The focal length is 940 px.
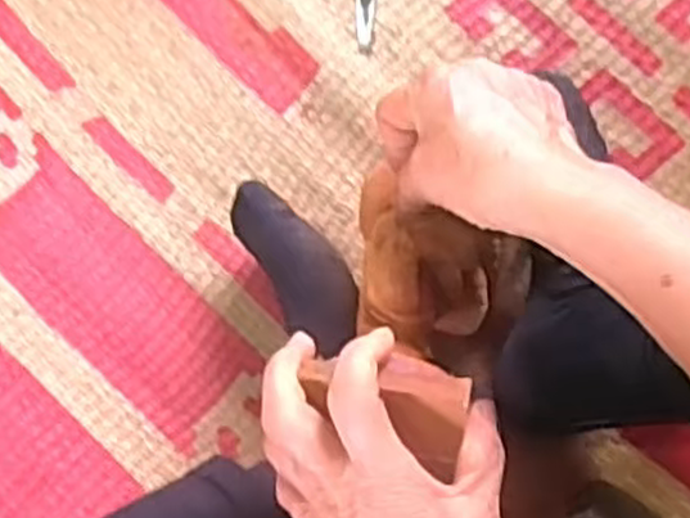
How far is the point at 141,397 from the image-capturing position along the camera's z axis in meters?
0.612

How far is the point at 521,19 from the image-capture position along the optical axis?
1.937ft

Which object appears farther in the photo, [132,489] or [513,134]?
[132,489]

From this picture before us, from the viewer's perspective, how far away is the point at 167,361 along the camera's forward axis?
24.09 inches

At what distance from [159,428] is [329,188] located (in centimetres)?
18.8

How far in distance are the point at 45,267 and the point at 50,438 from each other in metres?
0.110

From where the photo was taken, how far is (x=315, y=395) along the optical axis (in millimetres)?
407

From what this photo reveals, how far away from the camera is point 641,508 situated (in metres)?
0.560

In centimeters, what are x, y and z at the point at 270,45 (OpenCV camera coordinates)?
(-4.7, -13.6, 60.7)

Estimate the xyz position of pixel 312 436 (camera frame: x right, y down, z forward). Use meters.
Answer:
(-0.013, 0.075, 0.399)

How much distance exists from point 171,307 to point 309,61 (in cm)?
18.1

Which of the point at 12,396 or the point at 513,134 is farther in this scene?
the point at 12,396

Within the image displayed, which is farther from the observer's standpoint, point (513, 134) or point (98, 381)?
point (98, 381)

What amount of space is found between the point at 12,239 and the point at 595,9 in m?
0.400

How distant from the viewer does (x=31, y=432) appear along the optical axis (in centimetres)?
61.9

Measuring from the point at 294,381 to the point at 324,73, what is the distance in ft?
0.851

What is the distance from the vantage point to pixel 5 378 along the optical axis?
24.52 inches

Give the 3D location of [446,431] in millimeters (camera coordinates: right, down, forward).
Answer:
(45, 76, 413)

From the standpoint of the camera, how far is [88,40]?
24.42 inches

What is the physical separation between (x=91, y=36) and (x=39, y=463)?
27.7 cm

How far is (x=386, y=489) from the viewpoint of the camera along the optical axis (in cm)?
38.9
